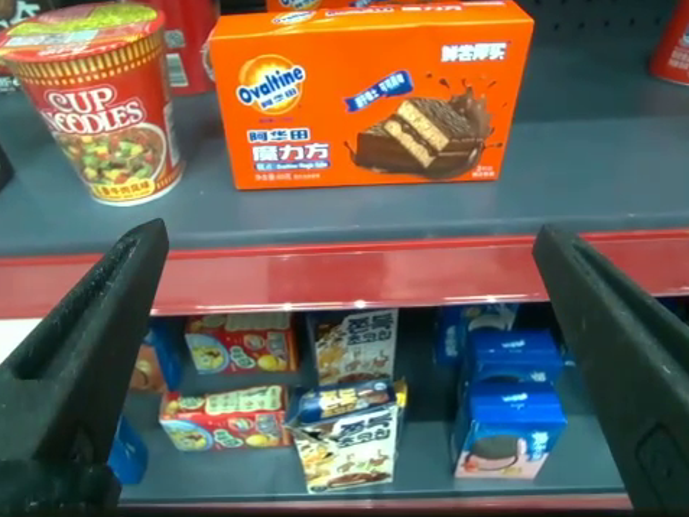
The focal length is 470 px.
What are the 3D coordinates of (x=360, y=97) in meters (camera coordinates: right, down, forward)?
(0.008, -0.092, 0.274)

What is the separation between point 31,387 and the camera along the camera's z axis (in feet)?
0.230

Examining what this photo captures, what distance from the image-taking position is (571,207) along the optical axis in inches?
11.84

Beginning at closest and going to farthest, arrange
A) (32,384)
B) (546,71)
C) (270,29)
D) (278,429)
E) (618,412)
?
(32,384)
(618,412)
(270,29)
(546,71)
(278,429)

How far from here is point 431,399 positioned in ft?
2.107

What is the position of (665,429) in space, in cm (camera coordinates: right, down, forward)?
(5.2, 2.8, 8.0)

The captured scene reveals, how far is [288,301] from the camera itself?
288 mm

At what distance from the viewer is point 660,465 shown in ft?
0.267

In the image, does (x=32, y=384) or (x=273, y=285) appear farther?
(x=273, y=285)

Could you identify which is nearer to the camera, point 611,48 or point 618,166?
point 618,166

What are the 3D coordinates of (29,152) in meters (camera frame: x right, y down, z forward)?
(-0.252, -0.085, 0.362)

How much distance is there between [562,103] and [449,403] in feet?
1.309

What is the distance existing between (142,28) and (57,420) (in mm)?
246

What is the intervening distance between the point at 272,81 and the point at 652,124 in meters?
0.293

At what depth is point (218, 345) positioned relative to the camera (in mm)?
648

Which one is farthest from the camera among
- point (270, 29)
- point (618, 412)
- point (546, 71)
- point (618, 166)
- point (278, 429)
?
point (278, 429)

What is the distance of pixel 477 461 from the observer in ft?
1.809

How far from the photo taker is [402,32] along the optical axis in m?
0.252

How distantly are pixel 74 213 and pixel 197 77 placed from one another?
0.182 m

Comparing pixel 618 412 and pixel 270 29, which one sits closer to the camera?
pixel 618 412

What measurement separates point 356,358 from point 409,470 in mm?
148

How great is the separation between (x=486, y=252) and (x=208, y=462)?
470 millimetres

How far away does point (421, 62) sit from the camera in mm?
264
